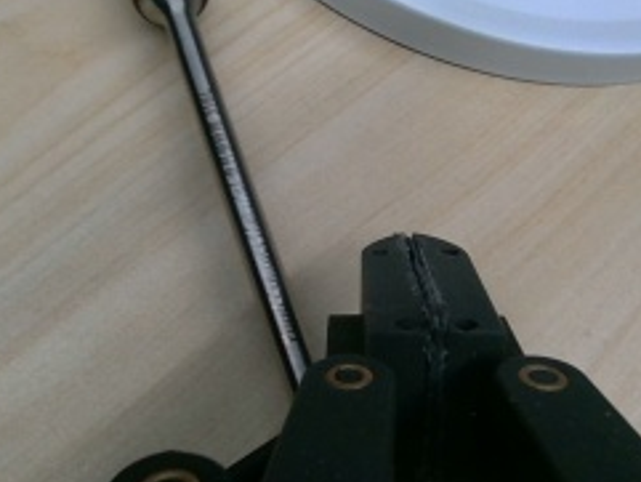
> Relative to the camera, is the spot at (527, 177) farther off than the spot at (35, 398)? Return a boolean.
True
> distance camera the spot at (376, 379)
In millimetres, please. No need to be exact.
69
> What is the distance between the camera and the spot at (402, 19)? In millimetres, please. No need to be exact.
145
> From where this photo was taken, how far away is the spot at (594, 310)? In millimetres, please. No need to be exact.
132
